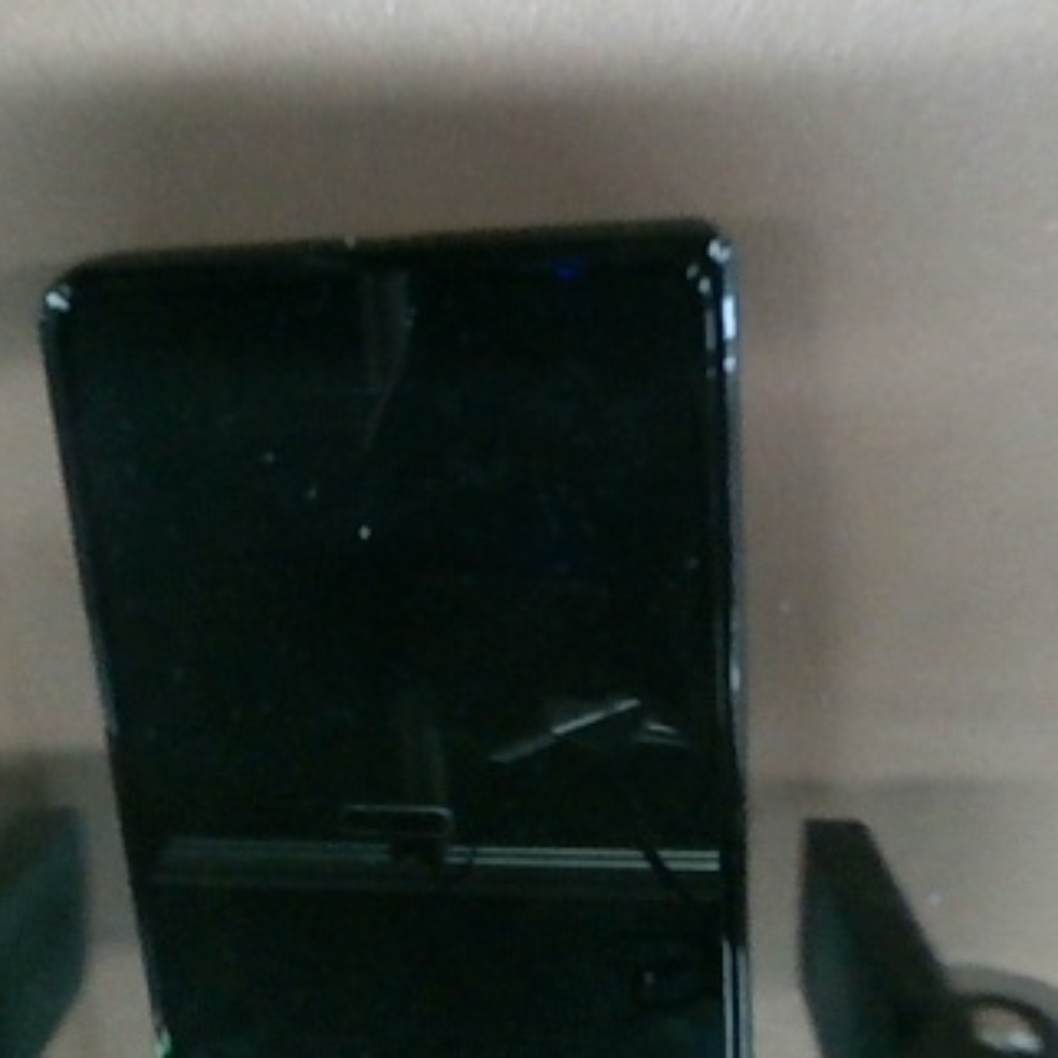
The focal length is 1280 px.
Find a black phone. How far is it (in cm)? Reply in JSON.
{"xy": [405, 652], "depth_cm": 13.9}
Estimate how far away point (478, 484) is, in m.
0.134
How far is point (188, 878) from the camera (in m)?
0.148
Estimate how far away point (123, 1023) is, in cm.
16.5
